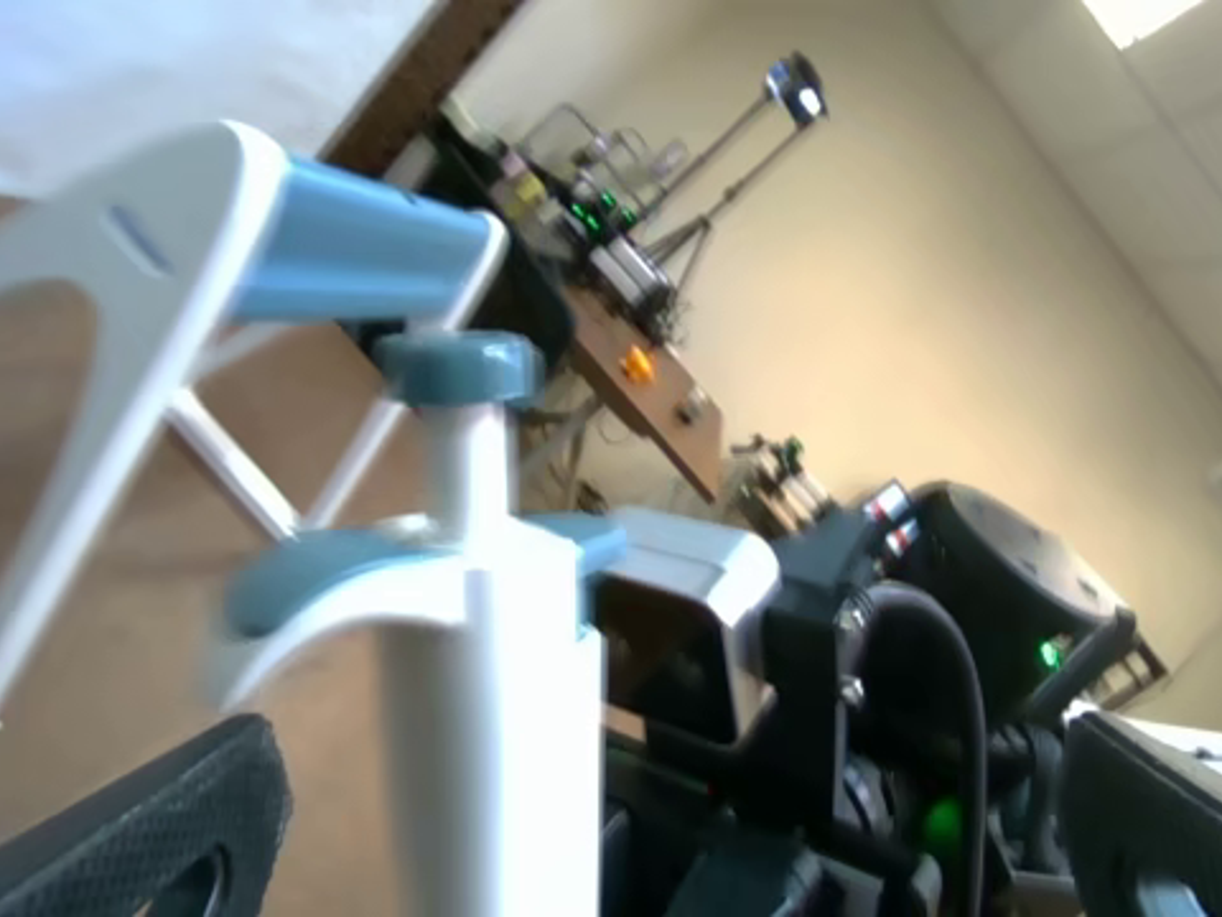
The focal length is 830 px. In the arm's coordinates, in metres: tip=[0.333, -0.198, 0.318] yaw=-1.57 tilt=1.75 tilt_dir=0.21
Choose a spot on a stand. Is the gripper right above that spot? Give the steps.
Stand: pixel (161, 304)
Spot straight below the gripper: below the picture
Gap right in the picture ≈ -0.162 m
Gap up in the picture ≈ 0.196 m
Picture right, in the arm's axes = (cos(yaw), sin(yaw)) = (cos(-1.57), sin(-1.57)) = (0.001, -1.000)
Picture up, in the arm's axes = (-sin(yaw), cos(yaw)) = (1.000, 0.001)
Move = gap right × picture right + gap up × picture up = -0.162 × (0.001, -1.000) + 0.196 × (1.000, 0.001) = (0.196, 0.162) m
Target = tip + move = (0.333, -0.198) + (0.196, 0.162) = (0.529, -0.036) m
Distance to move = √(0.196² + 0.162²) = 0.254 m
Lined up (within 0.02 m)? 0.254 ≥ 0.02, so no
